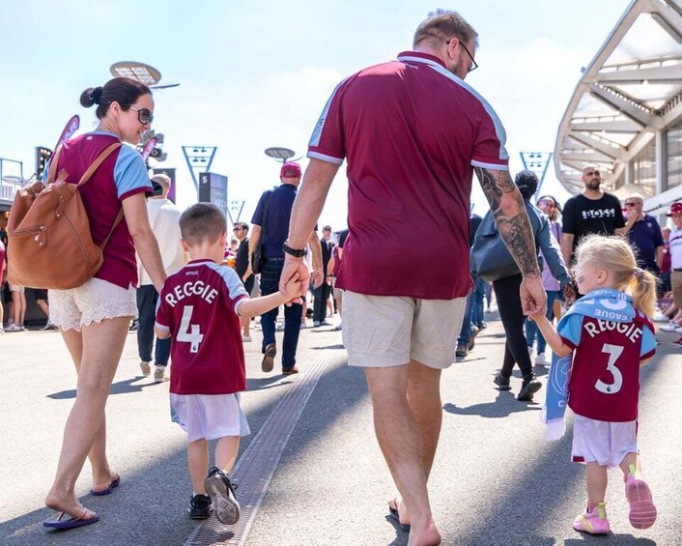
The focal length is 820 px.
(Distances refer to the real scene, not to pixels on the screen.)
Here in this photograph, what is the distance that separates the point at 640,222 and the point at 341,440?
7.16 m

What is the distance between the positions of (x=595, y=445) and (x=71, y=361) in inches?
290

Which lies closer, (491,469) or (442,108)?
(442,108)

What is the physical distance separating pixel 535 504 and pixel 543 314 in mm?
968

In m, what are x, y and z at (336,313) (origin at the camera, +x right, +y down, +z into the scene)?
(-0.11, 1.05, 21.20)

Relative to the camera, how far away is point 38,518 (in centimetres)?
353

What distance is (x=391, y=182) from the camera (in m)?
2.87

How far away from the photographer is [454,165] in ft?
9.68

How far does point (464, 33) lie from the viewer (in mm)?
3195

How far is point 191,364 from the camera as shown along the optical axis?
347cm

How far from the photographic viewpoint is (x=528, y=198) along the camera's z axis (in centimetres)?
662

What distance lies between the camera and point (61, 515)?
3.36 meters

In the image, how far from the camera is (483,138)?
294 centimetres

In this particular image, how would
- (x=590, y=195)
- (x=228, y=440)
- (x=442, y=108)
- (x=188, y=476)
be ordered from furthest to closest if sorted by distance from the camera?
(x=590, y=195), (x=188, y=476), (x=228, y=440), (x=442, y=108)

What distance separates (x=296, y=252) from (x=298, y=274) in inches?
4.2

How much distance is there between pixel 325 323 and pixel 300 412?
428 inches

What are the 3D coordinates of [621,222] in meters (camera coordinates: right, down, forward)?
(2.82, -0.50, 8.27)

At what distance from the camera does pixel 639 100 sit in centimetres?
3725

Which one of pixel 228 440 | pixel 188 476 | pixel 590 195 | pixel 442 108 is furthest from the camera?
pixel 590 195

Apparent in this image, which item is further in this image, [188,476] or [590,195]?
[590,195]

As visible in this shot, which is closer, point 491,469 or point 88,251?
point 88,251

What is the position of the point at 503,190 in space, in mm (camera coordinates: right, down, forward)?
(599, -302, 3027)

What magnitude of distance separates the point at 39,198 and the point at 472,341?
7247 mm
